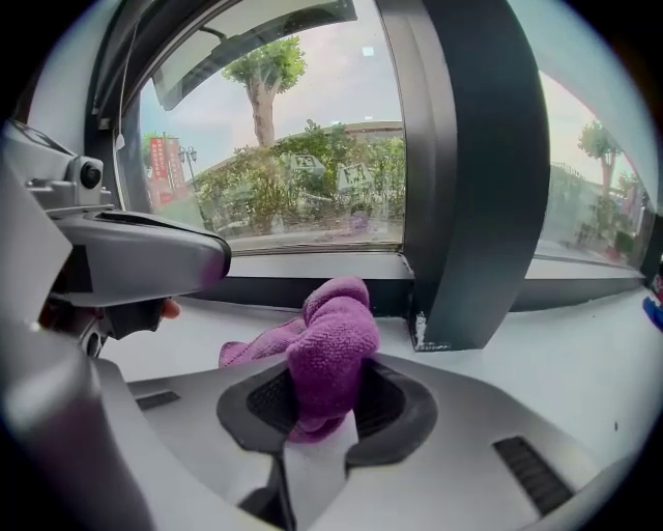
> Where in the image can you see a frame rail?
(301, 295)
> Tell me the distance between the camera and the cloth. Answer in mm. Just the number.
73
